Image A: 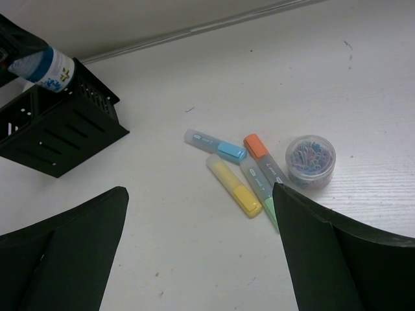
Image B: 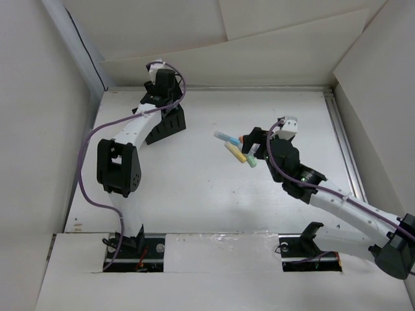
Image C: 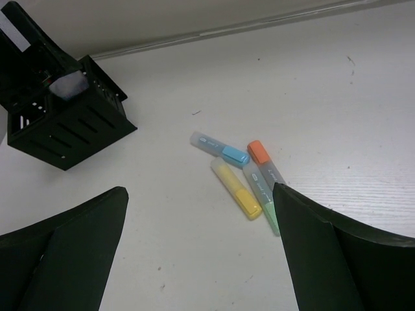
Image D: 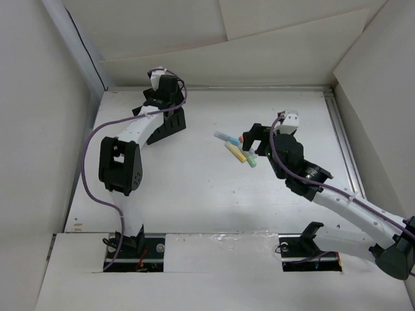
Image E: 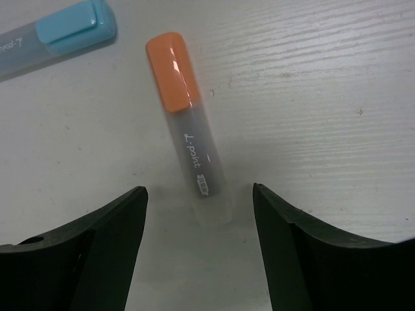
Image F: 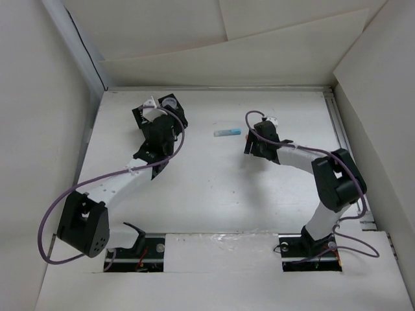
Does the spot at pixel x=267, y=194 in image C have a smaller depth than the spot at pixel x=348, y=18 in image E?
No
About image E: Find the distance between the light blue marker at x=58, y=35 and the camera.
15.2 centimetres
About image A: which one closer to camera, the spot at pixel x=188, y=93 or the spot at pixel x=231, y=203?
The spot at pixel x=231, y=203
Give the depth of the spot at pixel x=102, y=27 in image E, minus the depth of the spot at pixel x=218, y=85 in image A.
-33.4 centimetres
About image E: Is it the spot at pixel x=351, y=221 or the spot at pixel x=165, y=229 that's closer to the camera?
The spot at pixel x=351, y=221
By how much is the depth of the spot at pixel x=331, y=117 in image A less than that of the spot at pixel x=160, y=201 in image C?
6.6 centimetres
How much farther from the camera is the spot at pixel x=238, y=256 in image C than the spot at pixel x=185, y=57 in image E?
22.5 centimetres
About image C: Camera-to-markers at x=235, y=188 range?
40.0 centimetres
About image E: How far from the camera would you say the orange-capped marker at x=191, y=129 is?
15.0 centimetres
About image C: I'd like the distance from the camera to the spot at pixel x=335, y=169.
37.8 centimetres
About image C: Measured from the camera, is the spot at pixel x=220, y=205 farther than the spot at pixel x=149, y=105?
No
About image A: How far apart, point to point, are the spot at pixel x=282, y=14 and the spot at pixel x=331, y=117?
25.7 centimetres
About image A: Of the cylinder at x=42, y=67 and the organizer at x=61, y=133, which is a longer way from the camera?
The organizer
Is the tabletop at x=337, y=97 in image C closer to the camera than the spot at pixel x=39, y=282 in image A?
No
